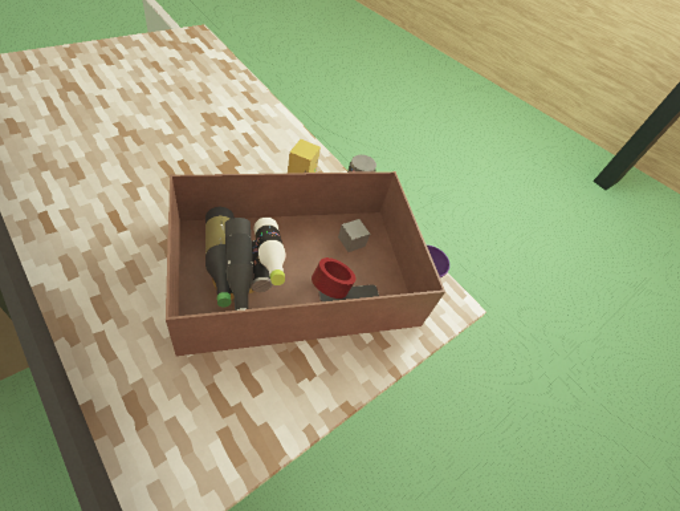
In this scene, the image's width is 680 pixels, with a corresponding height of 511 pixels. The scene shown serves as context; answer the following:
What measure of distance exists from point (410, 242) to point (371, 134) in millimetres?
1841

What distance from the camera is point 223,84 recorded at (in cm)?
159.0

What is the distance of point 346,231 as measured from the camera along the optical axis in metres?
1.177

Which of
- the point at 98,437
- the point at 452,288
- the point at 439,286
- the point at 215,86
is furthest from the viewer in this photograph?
the point at 215,86

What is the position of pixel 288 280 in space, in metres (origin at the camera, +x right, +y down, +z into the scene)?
(-0.135, 0.066, 1.117)

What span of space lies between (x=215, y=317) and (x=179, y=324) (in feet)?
0.228

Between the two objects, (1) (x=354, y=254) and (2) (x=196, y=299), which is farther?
(1) (x=354, y=254)

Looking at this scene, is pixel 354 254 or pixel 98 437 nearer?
pixel 98 437

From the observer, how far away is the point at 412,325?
3.594ft

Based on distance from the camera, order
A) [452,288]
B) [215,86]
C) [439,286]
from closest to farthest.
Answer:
[439,286] < [452,288] < [215,86]

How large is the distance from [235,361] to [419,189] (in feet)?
6.108

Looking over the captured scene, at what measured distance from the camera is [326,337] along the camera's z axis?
104.2 centimetres

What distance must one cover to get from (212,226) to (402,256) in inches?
20.22

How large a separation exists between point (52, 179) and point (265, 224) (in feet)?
2.146

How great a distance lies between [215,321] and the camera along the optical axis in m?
0.864

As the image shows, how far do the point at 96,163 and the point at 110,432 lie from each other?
782 mm

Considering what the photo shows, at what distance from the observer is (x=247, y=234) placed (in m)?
0.984

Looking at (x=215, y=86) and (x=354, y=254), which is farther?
(x=215, y=86)

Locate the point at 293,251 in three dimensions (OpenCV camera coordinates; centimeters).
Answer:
(-12.8, -1.1, 117.7)

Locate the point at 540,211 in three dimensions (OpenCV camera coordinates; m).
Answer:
(1.245, -0.273, 2.636)

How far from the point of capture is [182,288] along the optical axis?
104.8 centimetres

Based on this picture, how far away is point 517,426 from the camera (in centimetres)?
178.2

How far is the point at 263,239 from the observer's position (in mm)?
982
